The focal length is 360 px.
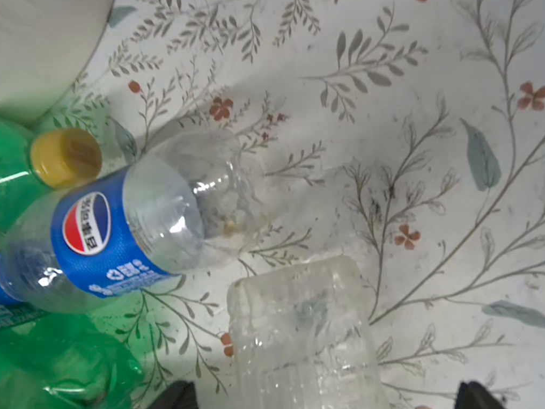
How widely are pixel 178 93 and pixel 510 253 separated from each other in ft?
0.667

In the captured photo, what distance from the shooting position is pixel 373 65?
186 millimetres

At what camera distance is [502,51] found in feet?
0.527

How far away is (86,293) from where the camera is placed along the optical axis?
0.616ft

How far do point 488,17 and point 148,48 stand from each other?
200 millimetres

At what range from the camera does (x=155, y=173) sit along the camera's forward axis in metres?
0.162

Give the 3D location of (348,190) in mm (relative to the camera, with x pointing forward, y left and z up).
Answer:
(188, -41, 7)

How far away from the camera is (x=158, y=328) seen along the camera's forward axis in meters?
0.229

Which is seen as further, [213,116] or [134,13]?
[134,13]

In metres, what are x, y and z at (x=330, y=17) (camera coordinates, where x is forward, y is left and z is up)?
(0.196, -0.033, 0.098)

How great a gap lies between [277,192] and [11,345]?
0.148 meters

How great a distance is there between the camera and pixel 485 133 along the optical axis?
16.3 centimetres

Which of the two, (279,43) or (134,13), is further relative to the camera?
(134,13)

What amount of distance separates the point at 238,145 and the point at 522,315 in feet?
0.508

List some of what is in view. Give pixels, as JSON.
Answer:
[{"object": "clear bottle", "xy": [309, 371]}]

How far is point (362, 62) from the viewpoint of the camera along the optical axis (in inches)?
7.40

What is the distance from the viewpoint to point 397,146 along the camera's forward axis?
0.587ft

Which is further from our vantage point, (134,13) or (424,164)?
(134,13)
